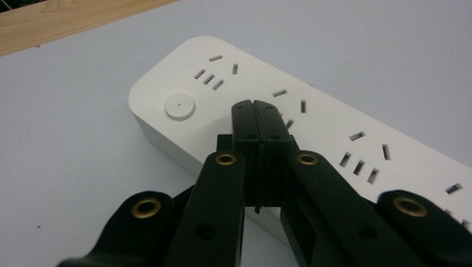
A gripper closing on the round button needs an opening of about 1.4 cm.
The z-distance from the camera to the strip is 12.3 cm.
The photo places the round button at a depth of 11.9 cm.
